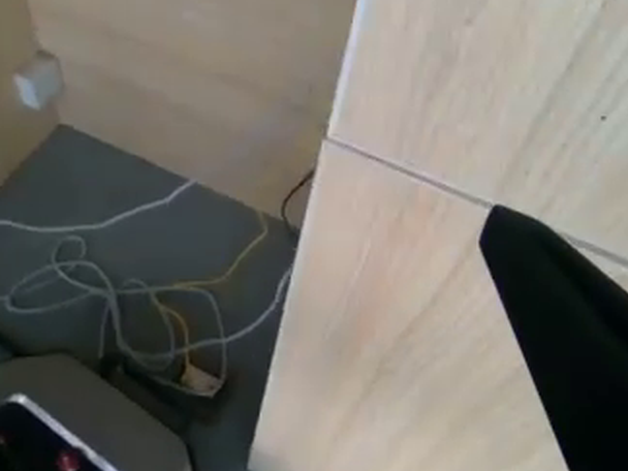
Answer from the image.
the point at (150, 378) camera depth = 1077 mm
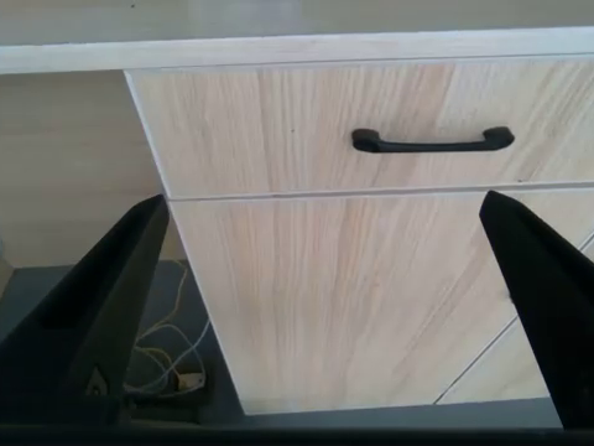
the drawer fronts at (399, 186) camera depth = 392 mm
